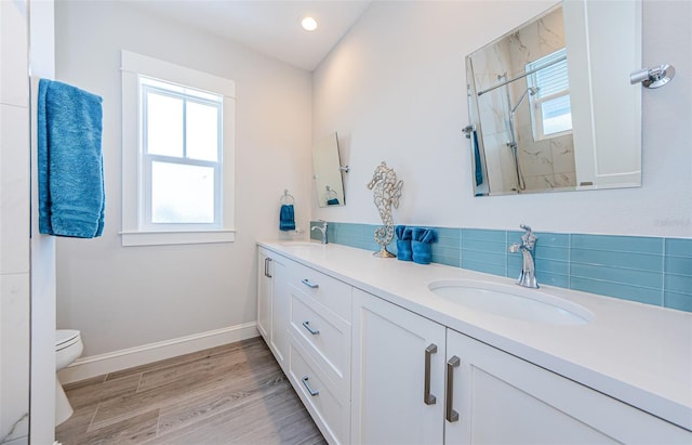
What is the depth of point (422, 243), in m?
1.33
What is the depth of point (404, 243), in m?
1.44
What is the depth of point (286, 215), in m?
2.43
